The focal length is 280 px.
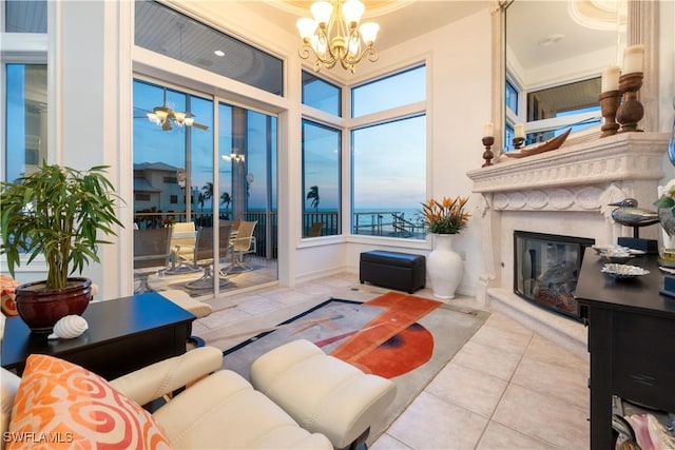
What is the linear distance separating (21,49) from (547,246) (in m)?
5.28

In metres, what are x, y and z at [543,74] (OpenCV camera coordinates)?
(2.01, -1.47, 2.73)

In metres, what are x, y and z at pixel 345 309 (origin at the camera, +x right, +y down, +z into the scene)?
(0.09, 0.95, 3.17)

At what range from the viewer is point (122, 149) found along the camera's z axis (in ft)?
8.39

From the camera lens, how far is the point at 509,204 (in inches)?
121

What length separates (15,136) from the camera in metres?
2.59

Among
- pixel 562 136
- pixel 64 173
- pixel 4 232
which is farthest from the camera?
pixel 562 136

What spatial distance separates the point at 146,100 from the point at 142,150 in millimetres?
532

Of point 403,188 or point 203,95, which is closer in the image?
point 203,95

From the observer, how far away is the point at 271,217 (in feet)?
13.8

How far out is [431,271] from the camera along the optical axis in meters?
3.56

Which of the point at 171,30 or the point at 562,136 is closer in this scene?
the point at 562,136

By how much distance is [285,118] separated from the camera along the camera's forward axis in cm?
405

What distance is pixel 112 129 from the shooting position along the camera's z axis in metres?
2.51

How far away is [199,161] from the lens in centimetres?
340

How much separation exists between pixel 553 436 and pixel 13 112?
4742 mm

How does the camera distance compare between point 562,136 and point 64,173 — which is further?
point 562,136

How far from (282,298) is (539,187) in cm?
303

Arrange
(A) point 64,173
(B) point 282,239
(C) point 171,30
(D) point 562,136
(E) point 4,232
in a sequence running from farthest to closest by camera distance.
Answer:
(B) point 282,239 → (C) point 171,30 → (D) point 562,136 → (A) point 64,173 → (E) point 4,232

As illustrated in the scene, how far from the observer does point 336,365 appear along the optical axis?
121 cm

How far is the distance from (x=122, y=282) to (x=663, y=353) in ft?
11.0

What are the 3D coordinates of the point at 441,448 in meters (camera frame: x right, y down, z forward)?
(0.50, 1.07, 1.35)

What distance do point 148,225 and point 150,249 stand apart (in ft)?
0.95
